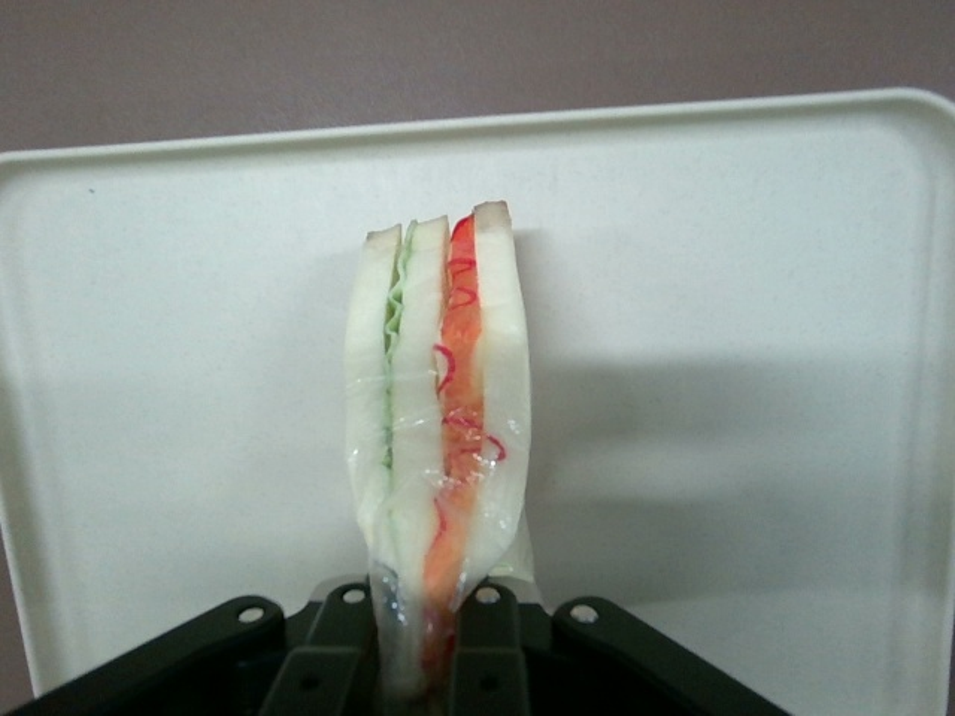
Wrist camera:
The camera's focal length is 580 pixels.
Tell me how wide the sandwich is. [millimeters]
45
I'm wondering how far the tray at pixel [745, 299] is from the sandwich at pixel [442, 448]. [millimeters]
140
The sandwich or the tray, farther from camera?
tray
